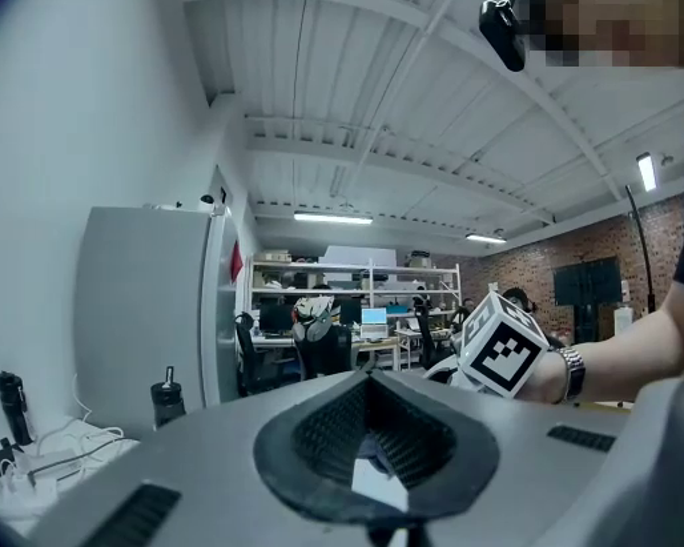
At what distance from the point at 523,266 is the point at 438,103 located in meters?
4.05

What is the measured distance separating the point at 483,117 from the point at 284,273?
3.64 m

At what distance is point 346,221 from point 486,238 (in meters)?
2.79

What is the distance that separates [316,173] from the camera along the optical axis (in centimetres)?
252.1

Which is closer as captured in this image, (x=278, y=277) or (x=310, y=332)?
(x=310, y=332)

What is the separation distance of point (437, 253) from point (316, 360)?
3.64 metres

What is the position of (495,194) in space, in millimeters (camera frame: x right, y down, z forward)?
(2282, -1201, 2405)

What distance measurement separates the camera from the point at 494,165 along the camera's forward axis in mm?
1953

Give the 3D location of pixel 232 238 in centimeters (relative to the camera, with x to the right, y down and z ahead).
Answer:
(-44.5, -13.9, 77.0)

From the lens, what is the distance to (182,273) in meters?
0.55

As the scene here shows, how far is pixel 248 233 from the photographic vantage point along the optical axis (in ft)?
9.88

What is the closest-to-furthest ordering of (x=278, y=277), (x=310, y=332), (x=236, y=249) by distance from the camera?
(x=236, y=249) → (x=310, y=332) → (x=278, y=277)

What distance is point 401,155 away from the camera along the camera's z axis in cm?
208.9

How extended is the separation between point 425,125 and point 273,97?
1.44 metres

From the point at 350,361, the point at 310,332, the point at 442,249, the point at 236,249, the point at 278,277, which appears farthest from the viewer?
the point at 442,249

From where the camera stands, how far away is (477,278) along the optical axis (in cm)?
449.2

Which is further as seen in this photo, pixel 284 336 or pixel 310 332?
pixel 284 336

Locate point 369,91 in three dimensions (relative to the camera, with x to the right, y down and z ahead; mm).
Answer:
(189, -1526, 1328)

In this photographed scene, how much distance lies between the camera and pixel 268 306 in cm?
284.2

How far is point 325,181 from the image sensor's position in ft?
8.86

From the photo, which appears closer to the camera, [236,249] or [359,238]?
[236,249]

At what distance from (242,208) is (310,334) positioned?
5.010 feet

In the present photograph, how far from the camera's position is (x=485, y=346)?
148mm
